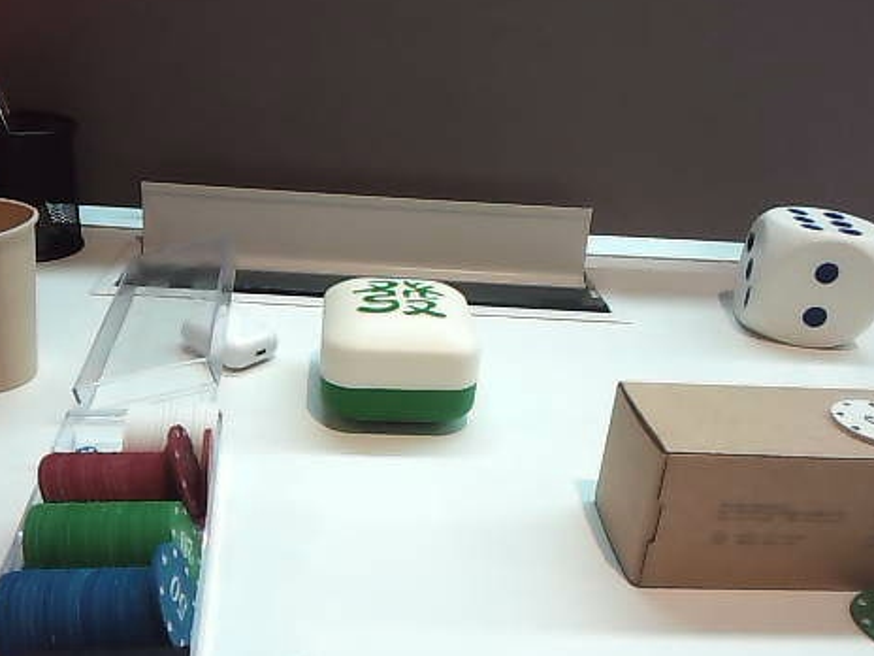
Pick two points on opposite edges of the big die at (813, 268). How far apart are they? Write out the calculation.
True size ≈ 10.0 cm
Endpoints: (798, 345), (825, 210)
Size in the image = √((825 − 798)² + (345 − 210)²) = 138 px
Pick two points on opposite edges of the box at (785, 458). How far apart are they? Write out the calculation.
True size ≈ 8.9 cm
Endpoints: (784, 586), (787, 388)
Size in the image = √((787 − 784)² + (586 − 388)²) = 198 px
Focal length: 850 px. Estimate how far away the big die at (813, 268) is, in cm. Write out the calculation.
Depth = focal length × true size / size in the image = 850 × 10.0 / 138 = 61.6 cm
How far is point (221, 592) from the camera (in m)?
0.347
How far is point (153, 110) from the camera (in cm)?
69.1
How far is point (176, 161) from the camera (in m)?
0.711
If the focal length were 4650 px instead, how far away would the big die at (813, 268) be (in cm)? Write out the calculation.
Depth = focal length × true size / size in the image = 4650 × 10.0 / 138 = 337.0 cm
